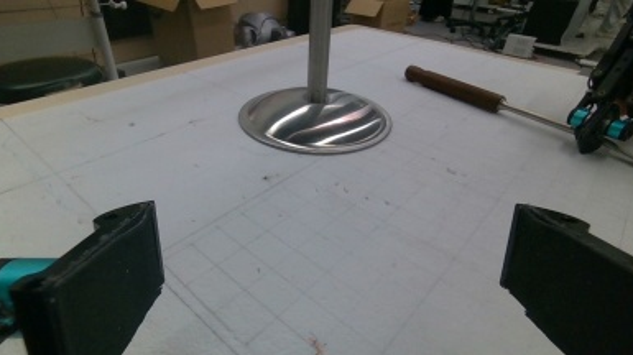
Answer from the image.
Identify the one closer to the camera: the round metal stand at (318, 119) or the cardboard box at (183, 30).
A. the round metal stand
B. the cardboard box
A.
